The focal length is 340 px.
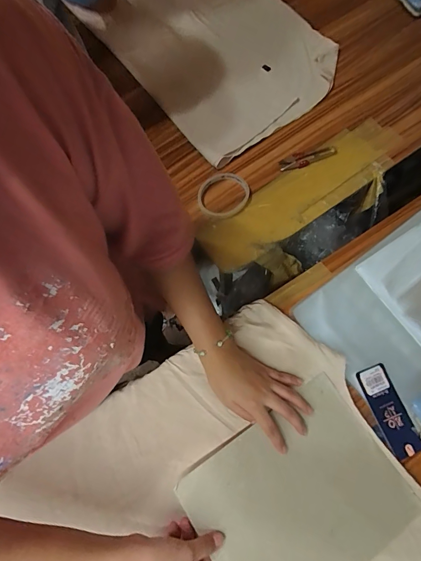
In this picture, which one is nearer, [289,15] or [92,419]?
[92,419]

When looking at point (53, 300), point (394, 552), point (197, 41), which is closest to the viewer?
point (53, 300)

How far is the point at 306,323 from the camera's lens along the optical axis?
0.510m

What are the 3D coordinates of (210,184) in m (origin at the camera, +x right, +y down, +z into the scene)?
(0.000, -0.170, 0.599)

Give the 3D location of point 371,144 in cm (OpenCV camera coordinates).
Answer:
(29.2, -24.5, 61.3)

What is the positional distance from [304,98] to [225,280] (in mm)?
491

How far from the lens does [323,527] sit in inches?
16.42

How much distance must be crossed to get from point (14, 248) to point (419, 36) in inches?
35.58

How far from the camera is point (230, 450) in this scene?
1.455ft

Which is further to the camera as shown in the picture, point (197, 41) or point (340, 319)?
point (197, 41)

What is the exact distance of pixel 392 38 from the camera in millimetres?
722

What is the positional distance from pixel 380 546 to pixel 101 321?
437mm

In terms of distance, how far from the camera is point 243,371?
451 mm

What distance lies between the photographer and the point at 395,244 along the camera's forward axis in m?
0.541

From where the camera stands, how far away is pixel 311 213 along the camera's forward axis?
0.575 metres

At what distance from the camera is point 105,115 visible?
0.235 m

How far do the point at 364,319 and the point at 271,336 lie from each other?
0.465ft

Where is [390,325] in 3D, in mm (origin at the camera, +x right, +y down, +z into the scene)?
(268, 67, 506)

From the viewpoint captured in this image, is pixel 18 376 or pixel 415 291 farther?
pixel 415 291

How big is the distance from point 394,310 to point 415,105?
1.357 feet

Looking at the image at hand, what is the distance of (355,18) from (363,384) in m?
0.751

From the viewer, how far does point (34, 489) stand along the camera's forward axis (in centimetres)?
45.3

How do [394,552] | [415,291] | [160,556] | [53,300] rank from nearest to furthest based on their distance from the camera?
[53,300]
[160,556]
[394,552]
[415,291]
